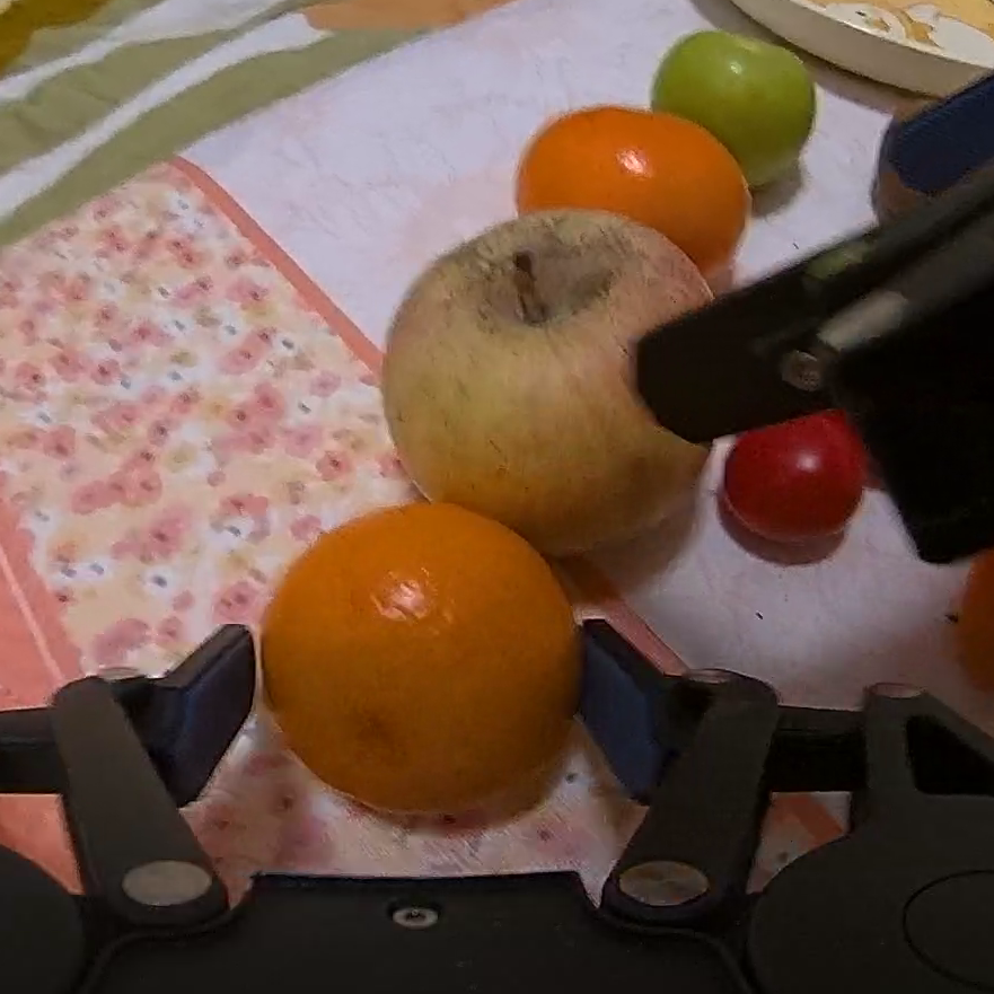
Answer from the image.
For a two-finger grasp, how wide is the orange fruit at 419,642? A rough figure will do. Just about 5 cm.
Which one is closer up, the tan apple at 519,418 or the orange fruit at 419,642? Should be the orange fruit.
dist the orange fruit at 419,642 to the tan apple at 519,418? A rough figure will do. That's roughly 4 cm.
